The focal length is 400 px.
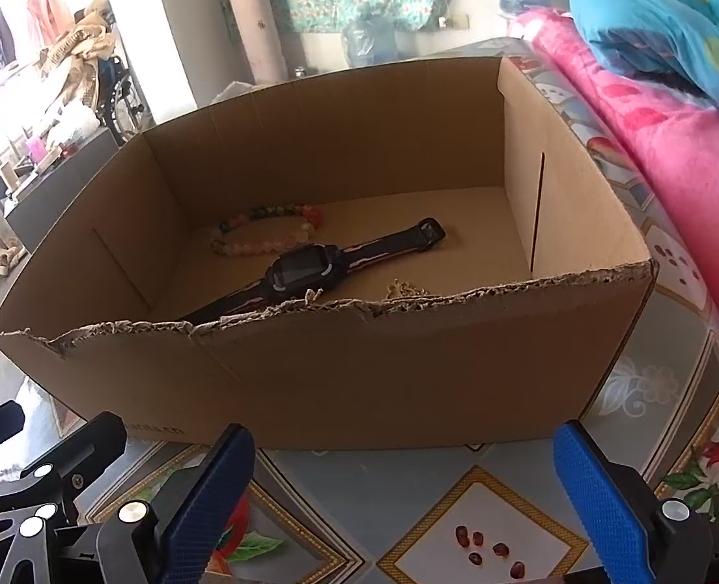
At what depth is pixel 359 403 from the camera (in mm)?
146

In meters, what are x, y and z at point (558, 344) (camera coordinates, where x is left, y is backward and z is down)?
(-0.060, -0.109, 0.015)

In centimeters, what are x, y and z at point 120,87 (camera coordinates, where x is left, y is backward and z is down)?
(132.5, -168.3, -112.0)

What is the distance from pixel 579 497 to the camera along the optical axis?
0.081 metres

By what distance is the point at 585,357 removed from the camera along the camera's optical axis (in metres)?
0.114

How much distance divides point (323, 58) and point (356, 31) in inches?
12.63

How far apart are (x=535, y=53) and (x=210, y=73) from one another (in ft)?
5.757

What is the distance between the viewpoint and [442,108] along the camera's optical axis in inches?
11.46

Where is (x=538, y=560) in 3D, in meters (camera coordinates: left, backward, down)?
(-0.076, -0.133, 0.118)

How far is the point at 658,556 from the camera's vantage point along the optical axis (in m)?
0.047

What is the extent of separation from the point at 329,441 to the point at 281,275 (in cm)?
15.7

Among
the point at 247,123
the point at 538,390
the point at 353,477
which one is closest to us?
the point at 538,390

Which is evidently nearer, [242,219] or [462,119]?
[462,119]

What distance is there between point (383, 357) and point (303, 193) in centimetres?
28.9

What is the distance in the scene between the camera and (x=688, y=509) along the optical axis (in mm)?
53

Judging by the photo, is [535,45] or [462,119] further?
[535,45]

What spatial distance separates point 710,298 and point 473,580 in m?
0.223

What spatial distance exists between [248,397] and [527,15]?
840 millimetres

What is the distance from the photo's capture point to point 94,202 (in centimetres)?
27.7

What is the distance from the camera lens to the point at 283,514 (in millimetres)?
175

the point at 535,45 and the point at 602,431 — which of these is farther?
the point at 535,45

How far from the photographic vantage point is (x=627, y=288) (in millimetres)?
91

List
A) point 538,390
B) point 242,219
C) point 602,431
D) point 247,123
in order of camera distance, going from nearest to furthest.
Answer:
point 538,390 → point 602,431 → point 247,123 → point 242,219
